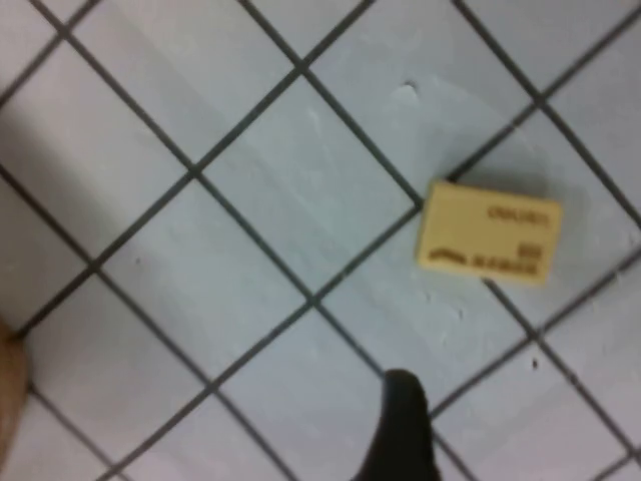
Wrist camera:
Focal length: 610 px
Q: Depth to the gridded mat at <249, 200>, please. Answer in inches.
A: Approx. 7.0 in
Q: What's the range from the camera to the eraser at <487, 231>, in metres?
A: Approx. 0.174 m
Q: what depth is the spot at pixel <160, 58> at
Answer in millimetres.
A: Approx. 172 mm
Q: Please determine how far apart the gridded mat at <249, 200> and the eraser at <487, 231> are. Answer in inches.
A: Approx. 2.7 in
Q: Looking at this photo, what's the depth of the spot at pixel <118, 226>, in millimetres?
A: Approx. 180 mm
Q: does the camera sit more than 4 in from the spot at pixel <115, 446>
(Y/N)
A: Y
